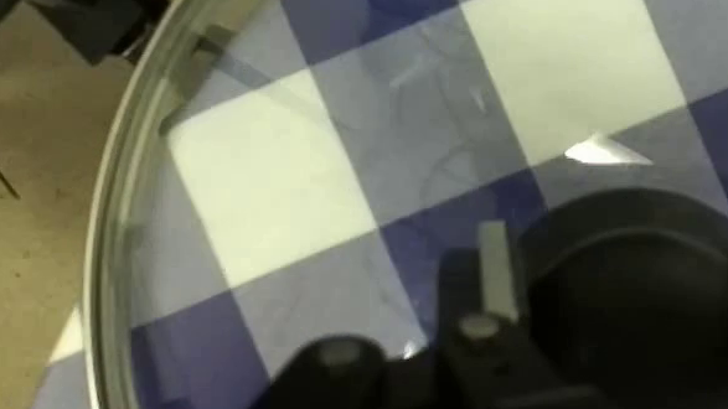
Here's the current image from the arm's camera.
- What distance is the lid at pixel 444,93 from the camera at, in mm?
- Looking through the camera, the lid at pixel 444,93 is about 231 millimeters away.
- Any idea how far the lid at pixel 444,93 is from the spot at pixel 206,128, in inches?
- The estimated distance from the spot at pixel 206,128 to the lid at pixel 444,93 is 2.5 inches.
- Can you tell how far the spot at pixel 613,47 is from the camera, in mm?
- The spot at pixel 613,47 sits 219 millimeters from the camera.
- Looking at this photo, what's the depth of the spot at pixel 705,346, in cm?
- In camera coordinates, the spot at pixel 705,346 has a depth of 15.1 centimeters.
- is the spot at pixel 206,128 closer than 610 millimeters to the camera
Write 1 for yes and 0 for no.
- 1
